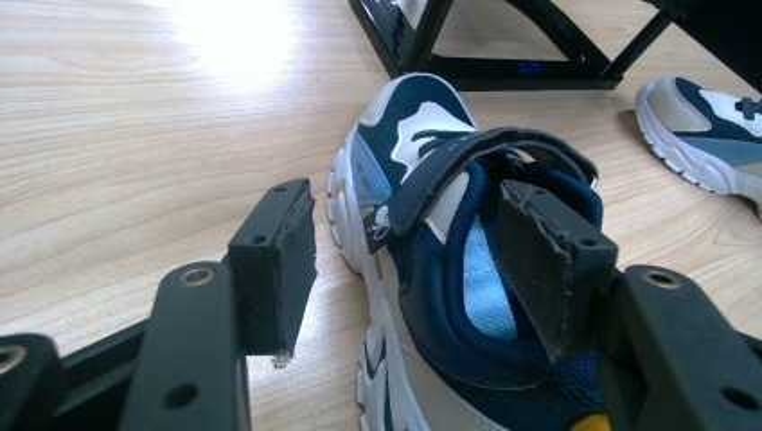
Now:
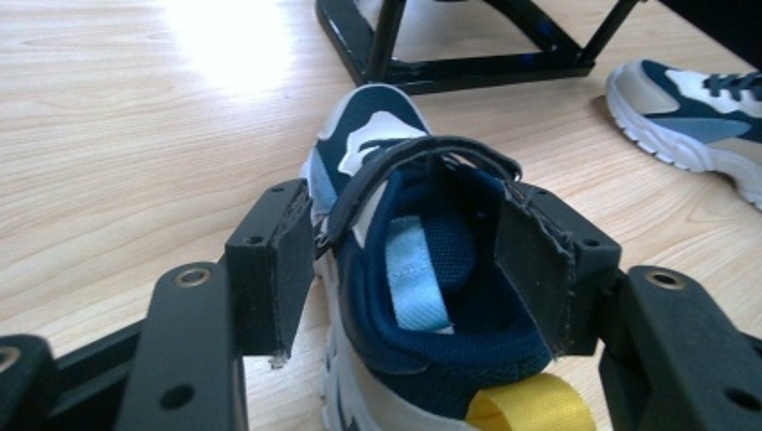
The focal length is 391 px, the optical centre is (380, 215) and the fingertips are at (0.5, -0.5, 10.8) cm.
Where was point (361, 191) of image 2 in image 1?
[437, 180]
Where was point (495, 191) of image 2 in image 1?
[577, 192]
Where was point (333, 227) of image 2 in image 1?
[400, 218]
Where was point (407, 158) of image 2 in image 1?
[487, 150]
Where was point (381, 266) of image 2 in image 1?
[460, 265]
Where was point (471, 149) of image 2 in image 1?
[552, 146]
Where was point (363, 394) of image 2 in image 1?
[422, 405]
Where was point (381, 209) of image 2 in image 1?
[468, 201]
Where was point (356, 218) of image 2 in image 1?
[430, 209]
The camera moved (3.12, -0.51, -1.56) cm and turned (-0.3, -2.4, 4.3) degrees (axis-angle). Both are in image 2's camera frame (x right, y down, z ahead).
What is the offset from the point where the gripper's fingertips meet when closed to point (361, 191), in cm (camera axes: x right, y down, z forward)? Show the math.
Same point in image 1: (437, 180)
Lens distortion: small
Corrected for the turn = (437, 180) rotated by (0.3, 2.4, -4.3) degrees = (451, 173)
Shift in x = 451 - 361 = 90 px
Pixels from centre = 451 - 380 = 71 px
Depth = (focal length * move right - pixels from centre * move ahead) / shift = (391 * 3.12 - 71 * (-1.56)) / 90 = (1219.92 - (-110.76)) / 90 = 1330.68 / 90 = 14.8 cm
Right of the camera = (x - centre x) * depth / focal length = (361 - 380) * 14.8 / 391 = -0.7 cm
Down from the camera = (y - centre y) * depth / focal length = (191 - 215) * 14.8 / 391 = -0.9 cm
Offset = (right, down, depth) - fingertips = (-0.7, -0.9, 14.8) - (0.5, -0.5, 10.8) = (-1.2, -0.4, 4.0) cm
Would closing now pinch that exact spot? no
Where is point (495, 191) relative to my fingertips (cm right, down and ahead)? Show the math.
Same point in image 1: (577, 192)
Lens distortion: small
Corrected for the turn = (577, 192) rotated by (0.3, 2.4, -4.3) degrees = (596, 174)
Shift in x = 596 - 495 = 101 px
Pixels from centre = 596 - 380 = 216 px
Depth = (focal length * move right - pixels from centre * move ahead) / shift = (391 * 3.12 - 216 * (-1.56)) / 101 = (1219.92 - (-336.96)) / 101 = 1556.88 / 101 = 15.4 cm
Right of the camera = (x - centre x) * depth / focal length = (495 - 380) * 15.4 / 391 = 4.5 cm
Down from the camera = (y - centre y) * depth / focal length = (191 - 215) * 15.4 / 391 = -0.9 cm
Offset = (right, down, depth) - fingertips = (4.5, -0.9, 15.4) - (0.5, -0.5, 10.8) = (4.0, -0.4, 4.6) cm
Would closing now pinch that exact spot? no
